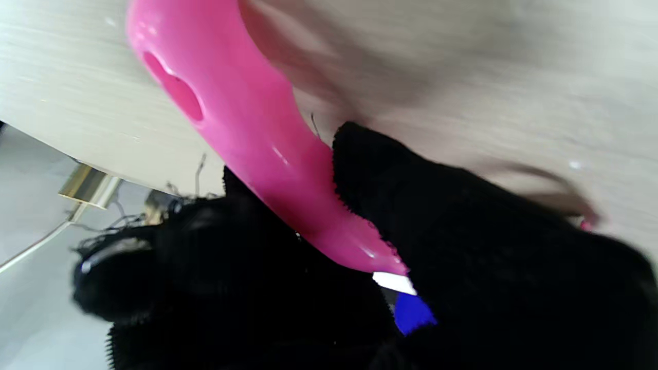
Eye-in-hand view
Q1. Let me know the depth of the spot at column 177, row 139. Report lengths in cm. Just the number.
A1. 17.1

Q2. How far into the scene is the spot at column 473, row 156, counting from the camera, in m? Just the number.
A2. 0.093

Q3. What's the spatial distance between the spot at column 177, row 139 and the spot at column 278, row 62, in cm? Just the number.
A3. 11.8

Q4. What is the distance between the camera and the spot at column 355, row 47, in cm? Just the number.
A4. 6.7

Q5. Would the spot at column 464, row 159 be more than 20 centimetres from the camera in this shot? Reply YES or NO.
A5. NO

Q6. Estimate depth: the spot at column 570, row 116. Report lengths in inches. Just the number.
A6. 2.6

